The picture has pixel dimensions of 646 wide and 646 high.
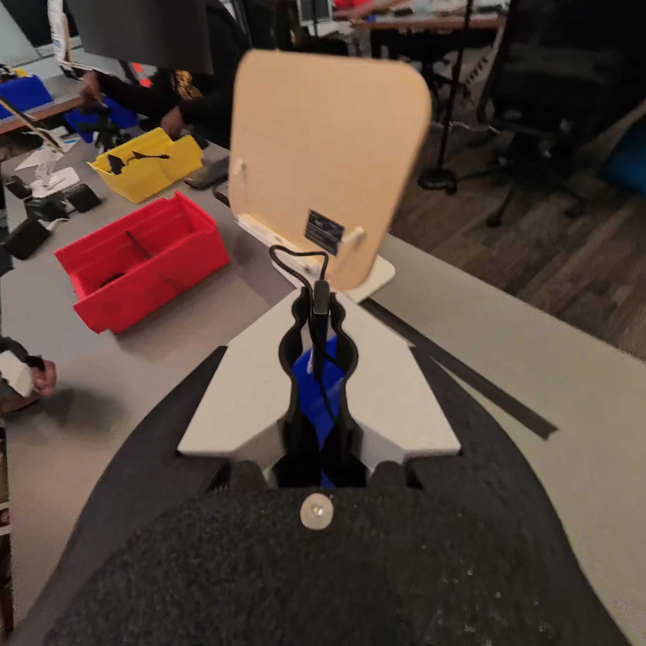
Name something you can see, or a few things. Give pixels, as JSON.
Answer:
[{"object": "black cable", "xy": [321, 299]}]

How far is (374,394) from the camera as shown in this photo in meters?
0.077

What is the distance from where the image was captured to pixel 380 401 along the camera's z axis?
7.5cm

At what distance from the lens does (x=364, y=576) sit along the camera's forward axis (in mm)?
43

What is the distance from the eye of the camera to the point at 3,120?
140.1 centimetres

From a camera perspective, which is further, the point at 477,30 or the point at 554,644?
the point at 477,30

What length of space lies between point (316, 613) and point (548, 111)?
1.762m

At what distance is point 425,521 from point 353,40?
143.37 inches

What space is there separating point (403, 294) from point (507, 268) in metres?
1.133

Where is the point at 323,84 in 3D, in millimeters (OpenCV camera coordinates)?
(0, -271, 314)

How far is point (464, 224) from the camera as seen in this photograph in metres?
1.552

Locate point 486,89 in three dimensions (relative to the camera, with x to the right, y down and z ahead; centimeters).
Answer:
(75.7, -107.7, 127.8)

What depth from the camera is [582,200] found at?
1.412 metres

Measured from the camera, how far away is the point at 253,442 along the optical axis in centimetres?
6.5

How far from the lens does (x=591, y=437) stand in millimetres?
325

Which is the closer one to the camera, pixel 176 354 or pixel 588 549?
pixel 588 549

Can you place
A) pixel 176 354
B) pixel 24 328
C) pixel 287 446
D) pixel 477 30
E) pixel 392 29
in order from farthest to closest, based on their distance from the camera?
pixel 392 29
pixel 477 30
pixel 24 328
pixel 176 354
pixel 287 446

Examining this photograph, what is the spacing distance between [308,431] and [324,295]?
0.923ft
